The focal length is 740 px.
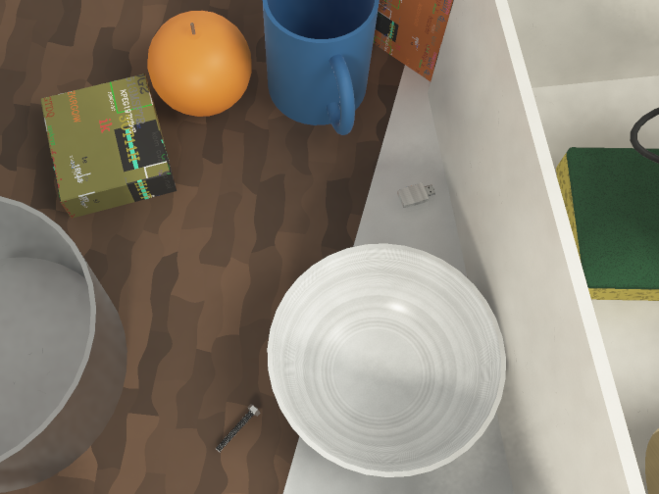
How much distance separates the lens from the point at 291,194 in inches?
21.80

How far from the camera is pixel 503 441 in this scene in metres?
0.49

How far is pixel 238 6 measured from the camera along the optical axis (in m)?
0.62

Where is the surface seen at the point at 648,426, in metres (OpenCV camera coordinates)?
(0.210, 0.118, 0.495)

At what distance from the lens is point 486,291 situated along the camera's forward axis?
490mm

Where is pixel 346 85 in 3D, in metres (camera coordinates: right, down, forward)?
(0.011, -0.108, 0.493)

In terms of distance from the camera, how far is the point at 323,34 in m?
0.59

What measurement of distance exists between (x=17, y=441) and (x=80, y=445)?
49 mm

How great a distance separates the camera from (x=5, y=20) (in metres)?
0.61

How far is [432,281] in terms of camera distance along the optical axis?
0.49m

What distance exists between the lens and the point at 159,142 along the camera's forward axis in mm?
533

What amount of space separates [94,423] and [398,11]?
364 mm

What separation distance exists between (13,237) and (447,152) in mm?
314

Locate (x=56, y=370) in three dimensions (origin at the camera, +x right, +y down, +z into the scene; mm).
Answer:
(-185, 84, 491)

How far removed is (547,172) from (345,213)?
20.1cm

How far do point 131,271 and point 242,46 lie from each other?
0.18m

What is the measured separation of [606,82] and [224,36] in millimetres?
306

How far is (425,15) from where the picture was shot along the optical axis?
0.54 m
